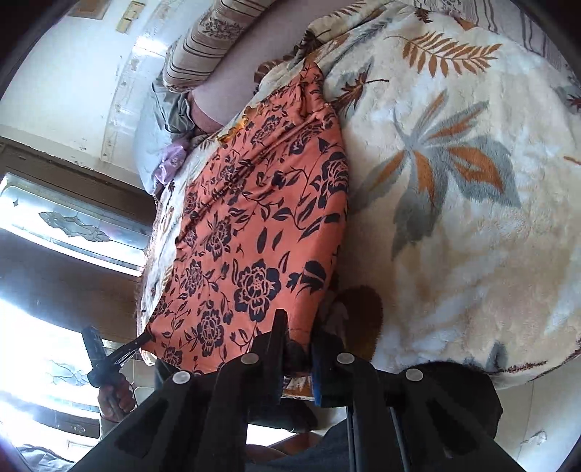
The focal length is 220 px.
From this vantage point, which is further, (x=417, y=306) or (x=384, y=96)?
(x=384, y=96)

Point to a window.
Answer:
(73, 225)

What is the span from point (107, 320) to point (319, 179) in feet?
4.511

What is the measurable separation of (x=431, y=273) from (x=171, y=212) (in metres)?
0.842

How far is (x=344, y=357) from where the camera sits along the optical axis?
78 millimetres

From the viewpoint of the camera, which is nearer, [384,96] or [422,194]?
[422,194]

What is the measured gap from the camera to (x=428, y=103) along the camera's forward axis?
0.499 ft

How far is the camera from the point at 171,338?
1.151 feet

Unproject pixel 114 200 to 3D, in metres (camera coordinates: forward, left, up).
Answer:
(1.082, 1.183, 0.356)

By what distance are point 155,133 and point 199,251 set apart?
0.757 meters

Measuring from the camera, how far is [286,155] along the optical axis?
0.949 ft

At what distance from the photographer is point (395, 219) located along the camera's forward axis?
15.8cm

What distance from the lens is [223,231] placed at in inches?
13.47

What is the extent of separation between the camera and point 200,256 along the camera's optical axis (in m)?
0.382

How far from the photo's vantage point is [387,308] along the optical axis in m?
0.147

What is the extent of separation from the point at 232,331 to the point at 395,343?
0.626 ft

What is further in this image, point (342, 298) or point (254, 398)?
point (342, 298)

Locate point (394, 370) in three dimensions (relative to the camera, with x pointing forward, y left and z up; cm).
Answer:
(13.1, -7.0, -8.1)
